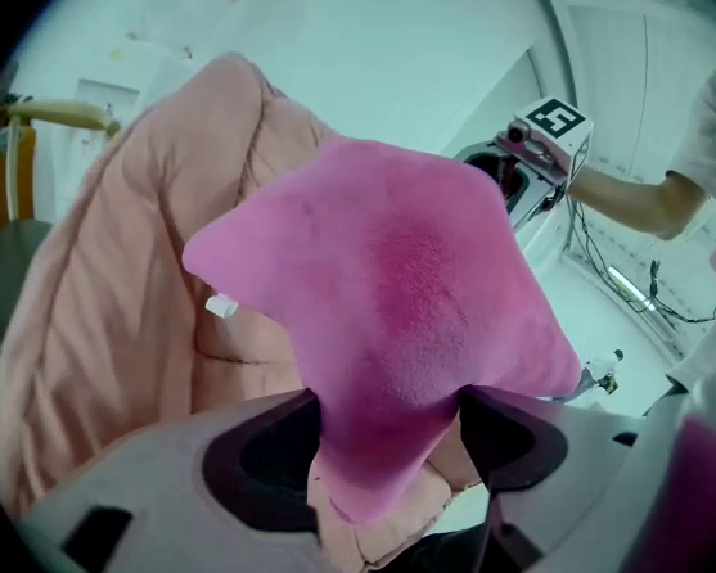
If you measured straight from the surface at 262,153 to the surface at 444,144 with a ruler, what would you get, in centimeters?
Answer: 99.7 centimeters.
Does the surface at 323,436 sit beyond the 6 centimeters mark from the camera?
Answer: Yes.
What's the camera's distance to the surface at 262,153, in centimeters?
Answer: 29.1 centimeters.
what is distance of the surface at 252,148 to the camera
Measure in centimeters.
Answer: 28.0 centimeters.
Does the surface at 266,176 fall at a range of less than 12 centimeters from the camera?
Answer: No.
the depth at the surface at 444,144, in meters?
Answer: 0.855 meters.
